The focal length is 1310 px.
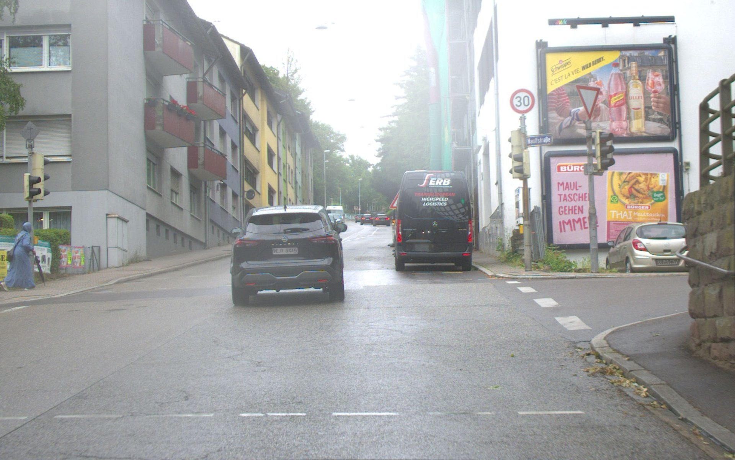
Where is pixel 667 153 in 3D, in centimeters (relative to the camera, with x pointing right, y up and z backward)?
(875, 206, -3795)

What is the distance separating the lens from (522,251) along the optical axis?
3511 centimetres

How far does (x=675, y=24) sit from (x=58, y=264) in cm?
1889

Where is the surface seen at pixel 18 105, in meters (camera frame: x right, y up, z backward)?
(-9.97, 3.43, -37.77)

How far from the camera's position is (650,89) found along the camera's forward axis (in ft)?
125

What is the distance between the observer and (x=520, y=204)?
38.2m

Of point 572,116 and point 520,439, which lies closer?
point 520,439

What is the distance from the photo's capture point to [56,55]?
40478 mm

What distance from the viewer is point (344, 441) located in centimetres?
882

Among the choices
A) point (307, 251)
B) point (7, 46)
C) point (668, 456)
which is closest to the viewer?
point (668, 456)

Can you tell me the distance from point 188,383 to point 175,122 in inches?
1370

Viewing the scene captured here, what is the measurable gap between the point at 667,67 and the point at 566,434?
3074cm

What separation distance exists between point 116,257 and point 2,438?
3106 centimetres

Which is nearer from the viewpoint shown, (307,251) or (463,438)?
(463,438)

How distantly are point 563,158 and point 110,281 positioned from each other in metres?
13.6

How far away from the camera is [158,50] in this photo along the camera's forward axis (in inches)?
1811

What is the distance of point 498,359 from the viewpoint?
1379cm

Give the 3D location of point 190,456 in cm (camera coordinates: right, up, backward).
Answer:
(-112, -146, -837)

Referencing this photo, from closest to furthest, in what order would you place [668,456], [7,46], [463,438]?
[668,456] → [463,438] → [7,46]

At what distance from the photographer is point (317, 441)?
8911 mm

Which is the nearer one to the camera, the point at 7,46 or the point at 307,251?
the point at 307,251

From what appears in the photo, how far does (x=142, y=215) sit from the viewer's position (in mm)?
43092

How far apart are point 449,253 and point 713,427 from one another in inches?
926
